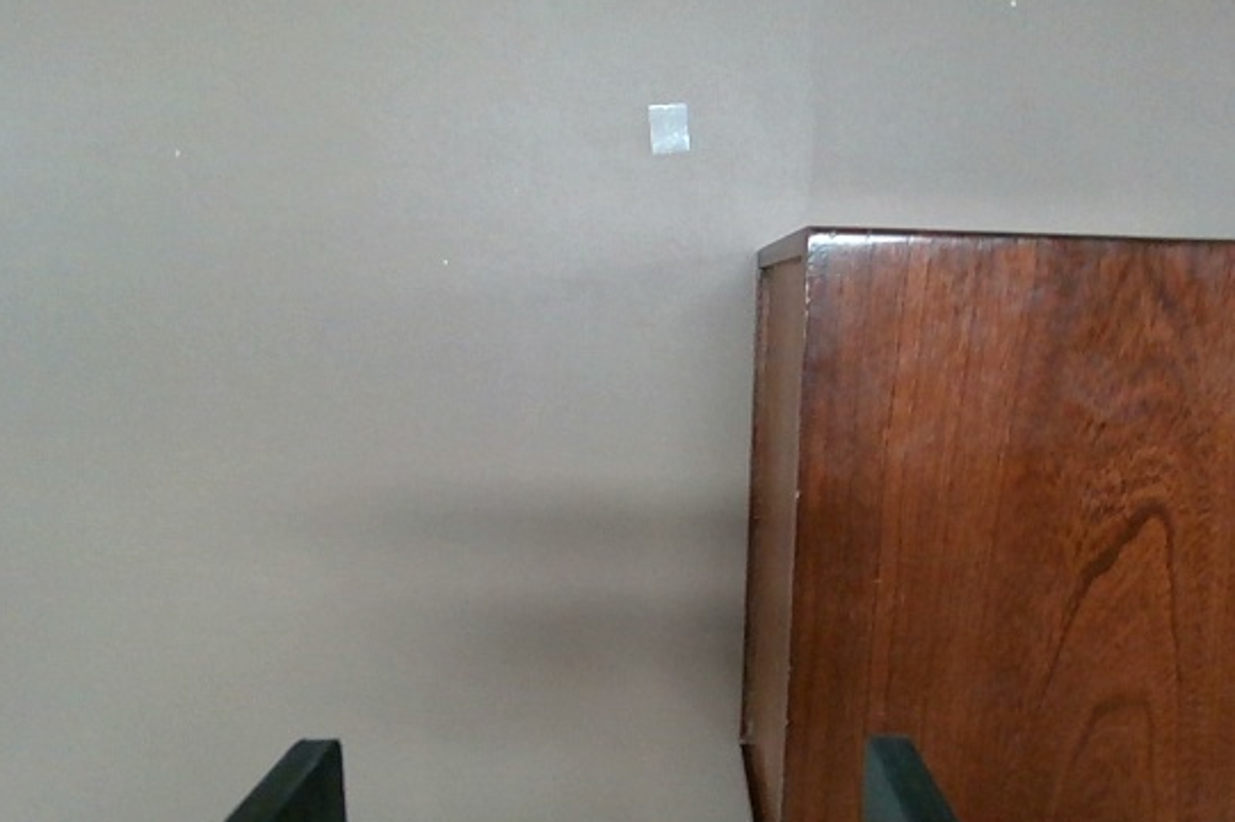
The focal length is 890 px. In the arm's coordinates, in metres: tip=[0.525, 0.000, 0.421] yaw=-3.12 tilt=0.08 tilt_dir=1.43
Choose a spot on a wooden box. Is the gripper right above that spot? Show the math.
Wooden box: pixel (1067, 494)
Going straight down, the gripper lands at: (652, 413)
Offset right in the image ≈ 0.184 m
Offset up in the image ≈ -0.008 m
Image right, in the arm's axes = (cos(yaw), sin(yaw)) = (cos(-3.12), sin(-3.12)) = (-1.000, -0.022)
Image up, in the arm's axes = (-sin(yaw), cos(yaw)) = (0.022, -1.000)
Move = offset right × image right + offset up × image up = 0.184 × (-1.000, -0.022) + (-0.008) × (0.022, -1.000) = (-0.184, 0.004) m
New position = tip + move = (0.525, 0.000) + (-0.184, 0.004) = (0.341, 0.004) m
Distance to move = √((-0.184)² + 0.004²) = 0.184 m
Lined up (within 0.02 m)? 0.184 ≥ 0.02, so no
